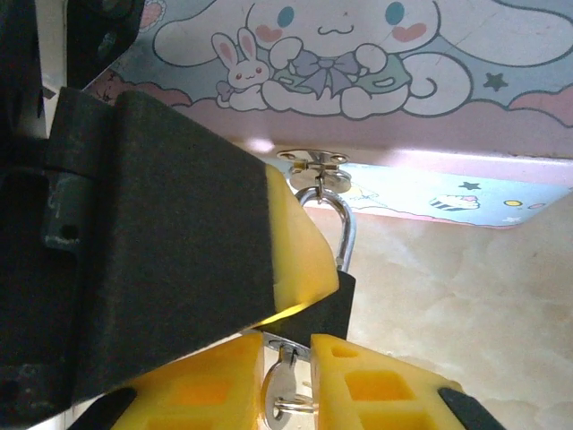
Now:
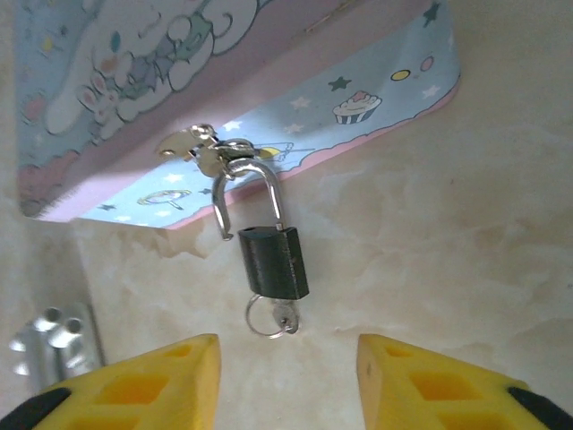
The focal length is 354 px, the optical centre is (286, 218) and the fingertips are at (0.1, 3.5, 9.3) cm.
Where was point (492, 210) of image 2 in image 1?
[565, 290]
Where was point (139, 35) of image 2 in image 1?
[318, 30]
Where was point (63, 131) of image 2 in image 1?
[176, 63]
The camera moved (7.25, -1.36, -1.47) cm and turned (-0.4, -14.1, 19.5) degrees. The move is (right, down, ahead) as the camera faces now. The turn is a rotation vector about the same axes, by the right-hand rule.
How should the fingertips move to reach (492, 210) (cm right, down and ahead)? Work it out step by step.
Same point in image 1: (565, 290)
Lens distortion: small
Without the rotation = (565, 290) rotated by (0.4, 14.1, -19.5) degrees = (755, 165)
Parallax in x = 755 − 492 = 263 px
Pixels from centre = 755 − 286 = 469 px
Depth = (focal length × move right − pixels from centre × move ahead) / parallax = (354 × 7.25 − 469 × (-1.47)) / 263 = (2566.5 − (-689.43)) / 263 = 3255.93 / 263 = 12.4 cm
Right of the camera = (x − centre x) × depth / focal length = (492 − 286) × 12.4 / 354 = 7.2 cm
Down from the camera = (y − centre y) × depth / focal length = (210 − 218) × 12.4 / 354 = -0.3 cm
Offset = (right, down, depth) − fingertips = (7.2, -0.3, 12.4) − (0.1, 3.5, 9.3) = (7.1, -3.8, 3.1) cm
Between the fingers? no
